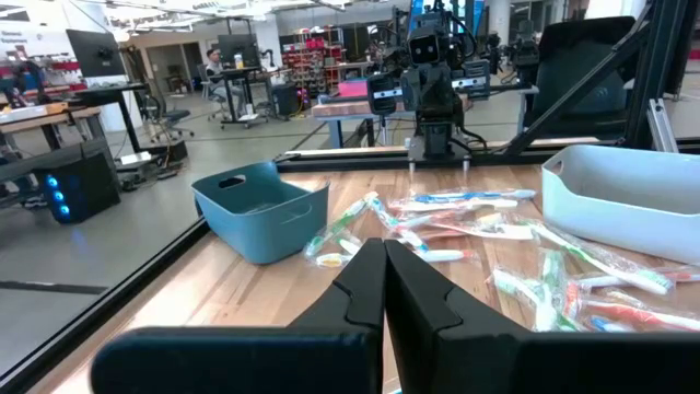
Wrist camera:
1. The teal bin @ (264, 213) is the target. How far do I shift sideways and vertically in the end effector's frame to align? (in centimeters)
left: 11.6, down: 10.4
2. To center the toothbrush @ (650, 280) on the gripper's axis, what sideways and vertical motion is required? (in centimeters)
right: 27.1, down: 12.9
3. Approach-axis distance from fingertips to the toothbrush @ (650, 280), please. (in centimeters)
19.0
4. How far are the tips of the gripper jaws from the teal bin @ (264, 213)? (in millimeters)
333
